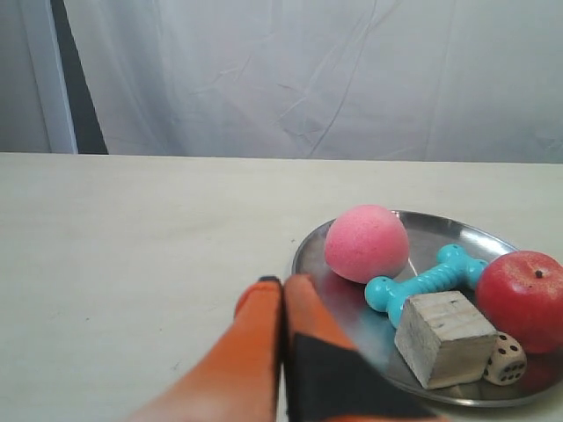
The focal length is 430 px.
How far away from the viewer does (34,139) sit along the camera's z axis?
99.8 cm

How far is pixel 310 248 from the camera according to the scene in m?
0.473

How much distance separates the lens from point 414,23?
29.68 inches

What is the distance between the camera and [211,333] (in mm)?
371

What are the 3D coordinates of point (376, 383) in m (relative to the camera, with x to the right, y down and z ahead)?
(0.015, 0.031, 0.069)

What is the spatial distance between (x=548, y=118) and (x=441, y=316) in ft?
2.259

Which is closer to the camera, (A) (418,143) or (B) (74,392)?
(B) (74,392)

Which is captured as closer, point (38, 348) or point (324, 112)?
point (38, 348)

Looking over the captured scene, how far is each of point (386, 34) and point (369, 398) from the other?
781mm

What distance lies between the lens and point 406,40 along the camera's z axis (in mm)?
768

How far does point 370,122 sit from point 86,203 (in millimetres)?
530

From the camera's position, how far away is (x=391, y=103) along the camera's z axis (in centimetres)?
82.2

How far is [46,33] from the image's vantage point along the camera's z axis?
0.880 metres

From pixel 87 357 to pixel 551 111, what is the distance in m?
0.873

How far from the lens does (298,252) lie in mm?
456

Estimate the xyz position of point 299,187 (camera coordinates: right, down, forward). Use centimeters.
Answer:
(2.8, -0.6, 62.6)

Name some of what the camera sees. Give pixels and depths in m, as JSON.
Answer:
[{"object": "pink ball", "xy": [367, 243], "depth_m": 0.404}]

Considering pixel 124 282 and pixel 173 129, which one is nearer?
pixel 124 282
